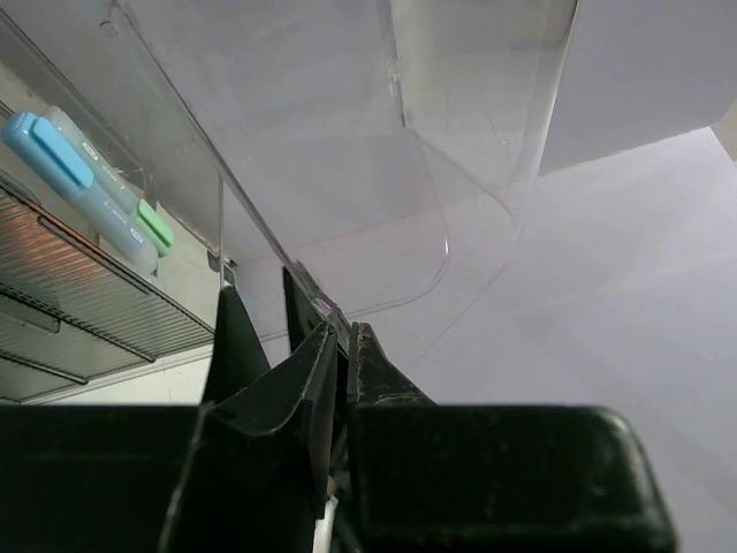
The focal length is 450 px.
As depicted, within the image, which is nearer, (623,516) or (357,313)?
(623,516)

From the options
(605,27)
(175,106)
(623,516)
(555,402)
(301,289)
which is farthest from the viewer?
(555,402)

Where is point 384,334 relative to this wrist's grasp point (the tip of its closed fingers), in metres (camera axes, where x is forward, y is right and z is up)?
(0.663, 0.049, -0.079)

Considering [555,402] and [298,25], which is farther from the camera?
[555,402]

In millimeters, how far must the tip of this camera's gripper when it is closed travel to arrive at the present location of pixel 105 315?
157

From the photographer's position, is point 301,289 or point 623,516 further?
point 301,289

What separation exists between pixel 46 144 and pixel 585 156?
868 mm

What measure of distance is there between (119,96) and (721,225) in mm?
929

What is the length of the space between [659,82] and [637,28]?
0.464 ft

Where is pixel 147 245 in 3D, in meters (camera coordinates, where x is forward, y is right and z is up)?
(0.304, -0.143, 0.024)

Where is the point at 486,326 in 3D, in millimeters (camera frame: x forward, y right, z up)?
(789, 221, -80)

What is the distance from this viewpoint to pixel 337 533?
0.240 metres

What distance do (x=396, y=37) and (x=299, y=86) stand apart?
7.9 centimetres

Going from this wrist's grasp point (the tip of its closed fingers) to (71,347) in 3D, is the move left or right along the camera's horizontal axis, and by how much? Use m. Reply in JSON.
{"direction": "left", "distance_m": 0.161}

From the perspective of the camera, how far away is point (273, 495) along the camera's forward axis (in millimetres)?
58

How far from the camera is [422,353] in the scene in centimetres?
79.2

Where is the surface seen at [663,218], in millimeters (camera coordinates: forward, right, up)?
(804, 546, 113)

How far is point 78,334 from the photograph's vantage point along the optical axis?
9.75 inches

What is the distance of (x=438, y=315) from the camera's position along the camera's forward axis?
2.657ft

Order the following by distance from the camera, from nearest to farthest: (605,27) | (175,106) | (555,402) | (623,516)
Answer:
(623,516), (175,106), (605,27), (555,402)

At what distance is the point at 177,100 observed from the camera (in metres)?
0.326

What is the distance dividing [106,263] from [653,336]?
80.6 centimetres

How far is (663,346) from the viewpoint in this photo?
2.386 feet

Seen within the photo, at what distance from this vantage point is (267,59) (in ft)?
1.033

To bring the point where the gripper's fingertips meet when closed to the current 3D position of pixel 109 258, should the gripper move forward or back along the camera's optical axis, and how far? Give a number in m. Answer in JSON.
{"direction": "forward", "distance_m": 0.059}

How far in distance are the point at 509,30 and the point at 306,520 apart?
0.314 meters

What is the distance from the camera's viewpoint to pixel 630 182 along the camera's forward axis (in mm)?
838
